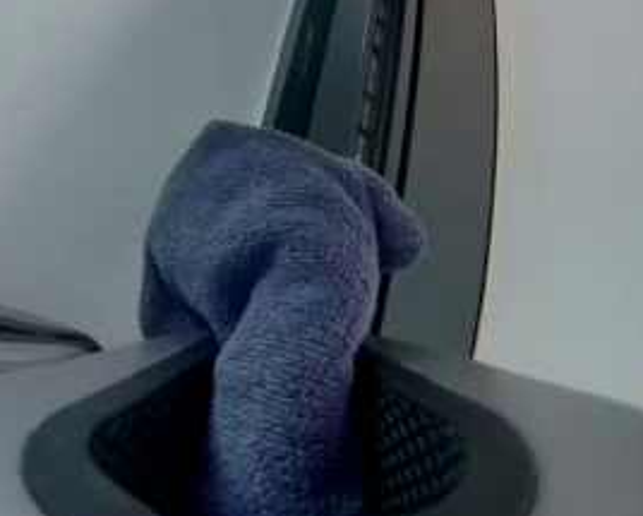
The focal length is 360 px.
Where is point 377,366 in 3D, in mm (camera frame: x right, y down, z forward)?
(14, 27, 94)

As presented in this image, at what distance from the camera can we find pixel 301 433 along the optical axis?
0.088 m

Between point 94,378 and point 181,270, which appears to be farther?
point 181,270

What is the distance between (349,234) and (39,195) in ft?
0.534

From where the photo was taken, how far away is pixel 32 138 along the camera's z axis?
0.149 m

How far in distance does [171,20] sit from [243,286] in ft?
0.578

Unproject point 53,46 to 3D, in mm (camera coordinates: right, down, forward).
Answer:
(-149, -109, 146)

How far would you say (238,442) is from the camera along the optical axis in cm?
8.8

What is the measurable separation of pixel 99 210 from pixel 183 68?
94 mm

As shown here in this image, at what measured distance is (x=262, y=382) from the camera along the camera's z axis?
0.279 feet

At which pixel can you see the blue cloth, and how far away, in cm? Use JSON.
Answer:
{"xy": [269, 298], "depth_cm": 9.3}

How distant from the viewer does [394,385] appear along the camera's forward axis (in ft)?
0.287

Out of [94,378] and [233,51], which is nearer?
[94,378]

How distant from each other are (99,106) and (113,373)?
0.155 metres

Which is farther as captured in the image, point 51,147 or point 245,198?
point 51,147

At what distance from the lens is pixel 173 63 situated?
0.580 feet

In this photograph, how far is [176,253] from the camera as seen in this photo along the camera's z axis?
11.0cm

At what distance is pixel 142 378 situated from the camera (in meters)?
0.078
